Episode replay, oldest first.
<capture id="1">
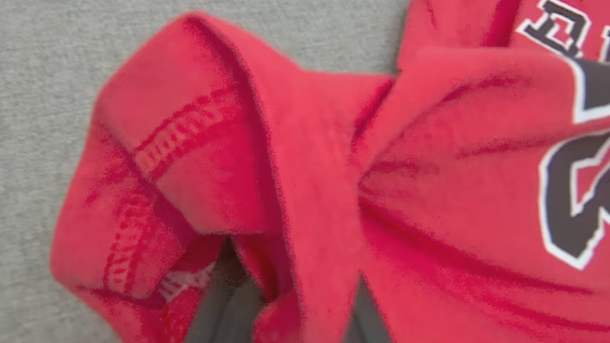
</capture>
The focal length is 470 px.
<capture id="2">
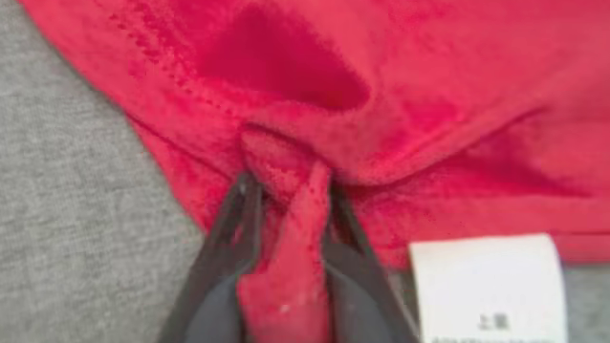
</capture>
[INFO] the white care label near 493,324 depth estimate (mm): 81
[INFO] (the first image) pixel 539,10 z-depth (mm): 189
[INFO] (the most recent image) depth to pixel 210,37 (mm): 93
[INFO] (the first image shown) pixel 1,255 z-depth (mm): 114
